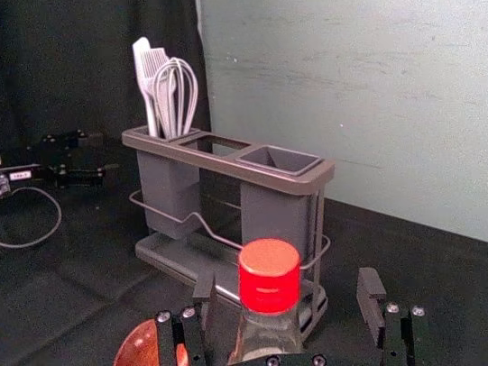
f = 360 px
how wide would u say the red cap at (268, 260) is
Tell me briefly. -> A grasp on the red cap at (268, 260) requires a jaw opening of about 2.7 cm.
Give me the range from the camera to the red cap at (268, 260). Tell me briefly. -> The range from the camera to the red cap at (268, 260) is 16.4 cm.
